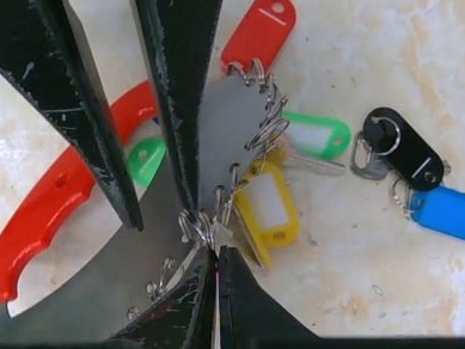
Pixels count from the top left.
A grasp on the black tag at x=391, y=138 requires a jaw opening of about 21 millimetres.
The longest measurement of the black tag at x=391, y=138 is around 49 millimetres.
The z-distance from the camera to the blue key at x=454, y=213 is 232 millimetres.
